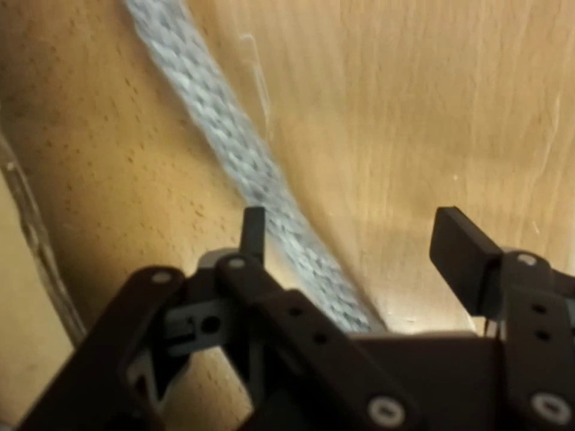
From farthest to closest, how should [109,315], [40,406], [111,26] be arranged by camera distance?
[111,26]
[109,315]
[40,406]

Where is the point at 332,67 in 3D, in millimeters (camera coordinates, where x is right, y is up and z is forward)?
(16, 53, 159)

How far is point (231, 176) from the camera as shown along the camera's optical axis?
0.558 ft

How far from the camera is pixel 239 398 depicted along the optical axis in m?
0.21

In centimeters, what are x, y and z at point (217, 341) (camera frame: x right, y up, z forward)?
(-1.9, -3.4, 11.9)

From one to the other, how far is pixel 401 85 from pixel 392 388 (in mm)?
120

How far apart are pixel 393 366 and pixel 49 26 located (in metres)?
0.16

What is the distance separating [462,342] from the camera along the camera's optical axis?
0.310 ft

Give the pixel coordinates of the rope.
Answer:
(236, 137)

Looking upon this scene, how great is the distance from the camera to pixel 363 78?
16.0 centimetres

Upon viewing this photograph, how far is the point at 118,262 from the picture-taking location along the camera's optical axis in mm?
183

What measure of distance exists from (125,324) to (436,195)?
0.421ft

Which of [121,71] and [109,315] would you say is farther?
[121,71]

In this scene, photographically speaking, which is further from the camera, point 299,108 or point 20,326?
point 299,108

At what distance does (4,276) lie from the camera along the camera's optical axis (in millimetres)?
121

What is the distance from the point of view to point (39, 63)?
0.16 metres

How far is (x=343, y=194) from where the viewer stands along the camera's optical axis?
175 mm

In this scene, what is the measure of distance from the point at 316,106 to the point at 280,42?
0.03 meters
